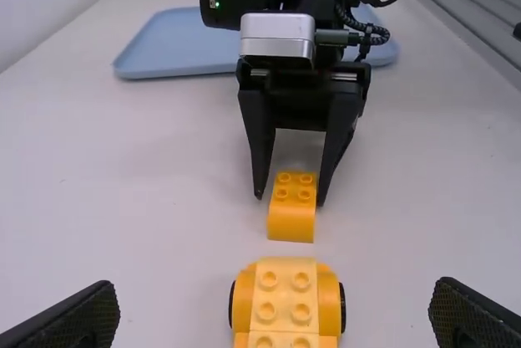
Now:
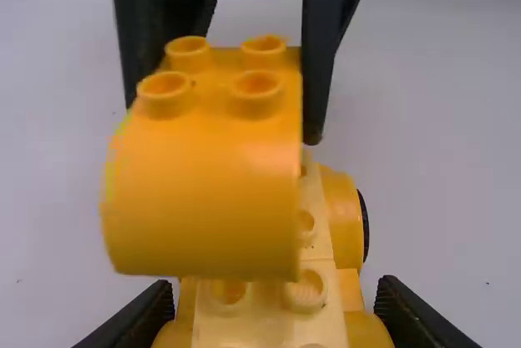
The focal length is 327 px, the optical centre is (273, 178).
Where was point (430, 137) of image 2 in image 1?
[390, 224]
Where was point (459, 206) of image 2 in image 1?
[404, 276]
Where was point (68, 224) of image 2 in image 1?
[154, 287]
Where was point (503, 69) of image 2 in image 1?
[449, 168]
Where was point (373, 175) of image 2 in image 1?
[348, 253]
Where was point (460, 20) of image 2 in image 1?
[423, 123]
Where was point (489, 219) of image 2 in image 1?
[422, 285]
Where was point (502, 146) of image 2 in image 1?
[439, 231]
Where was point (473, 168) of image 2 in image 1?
[417, 248]
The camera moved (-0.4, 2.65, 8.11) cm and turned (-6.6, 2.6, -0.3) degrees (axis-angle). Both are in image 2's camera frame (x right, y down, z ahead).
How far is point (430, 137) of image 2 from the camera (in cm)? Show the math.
In image 1: (390, 224)
Lens distortion: small
Corrected for the turn = (390, 224) rotated by (6.6, -2.6, 0.3) degrees = (372, 186)
Shift in x = 372 − 430 = -58 px
Pixels from centre = 372 − 273 = 99 px
Depth = (focal length × move right − pixels from centre × move ahead) / shift = (327 × (-0.4) − 99 × 8.11) / (-58) = (-130.8 − 802.89) / (-58) = -933.69 / (-58) = 16.1 cm
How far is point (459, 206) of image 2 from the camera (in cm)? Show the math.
In image 1: (404, 276)
Lens distortion: small
Corrected for the turn = (404, 276) rotated by (6.6, -2.6, 0.3) degrees = (383, 235)
Shift in x = 383 − 459 = -76 px
Pixels from centre = 383 − 273 = 110 px
Depth = (focal length × move right − pixels from centre × move ahead) / shift = (327 × (-0.4) − 110 × 8.11) / (-76) = (-130.8 − 892.1) / (-76) = -1022.9 / (-76) = 13.5 cm
